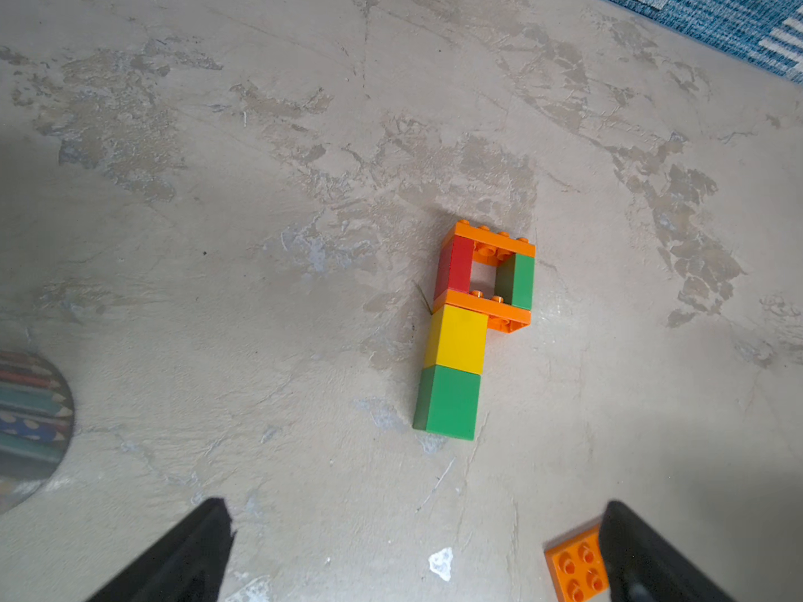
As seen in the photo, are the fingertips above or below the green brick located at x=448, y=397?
In the photo, the fingertips are below the green brick located at x=448, y=397.
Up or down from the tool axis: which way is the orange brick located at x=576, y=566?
In the gripper's frame, pointing straight at the orange brick located at x=576, y=566 requires the gripper to move down.
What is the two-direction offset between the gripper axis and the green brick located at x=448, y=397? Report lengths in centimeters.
The sideways and vertical offset from the gripper's axis to the green brick located at x=448, y=397 is 1.9 centimeters right and 6.5 centimeters down.
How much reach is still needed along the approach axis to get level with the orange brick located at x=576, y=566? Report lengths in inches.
Approx. 3.4 inches.
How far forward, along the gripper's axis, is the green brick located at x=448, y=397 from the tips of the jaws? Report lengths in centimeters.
About 12.4 centimeters.
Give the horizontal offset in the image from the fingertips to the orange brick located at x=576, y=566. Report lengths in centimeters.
Estimate: 10.4 centimeters right.
